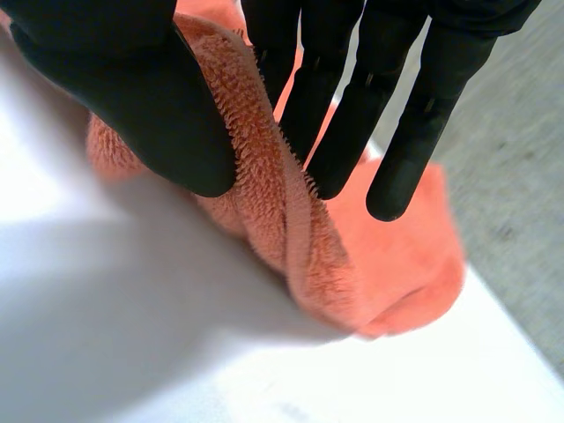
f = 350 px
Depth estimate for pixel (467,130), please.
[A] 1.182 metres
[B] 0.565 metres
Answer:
[B]
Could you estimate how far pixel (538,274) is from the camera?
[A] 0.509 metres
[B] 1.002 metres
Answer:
[A]
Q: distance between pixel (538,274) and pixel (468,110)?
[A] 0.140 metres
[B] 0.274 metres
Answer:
[B]
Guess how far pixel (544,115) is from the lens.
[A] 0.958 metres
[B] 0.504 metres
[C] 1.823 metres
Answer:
[B]
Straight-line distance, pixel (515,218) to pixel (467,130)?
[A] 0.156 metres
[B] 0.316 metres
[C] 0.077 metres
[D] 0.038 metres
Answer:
[A]
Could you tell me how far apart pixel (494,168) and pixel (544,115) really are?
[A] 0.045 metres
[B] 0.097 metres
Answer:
[B]
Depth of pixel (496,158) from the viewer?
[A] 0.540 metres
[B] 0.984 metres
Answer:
[A]
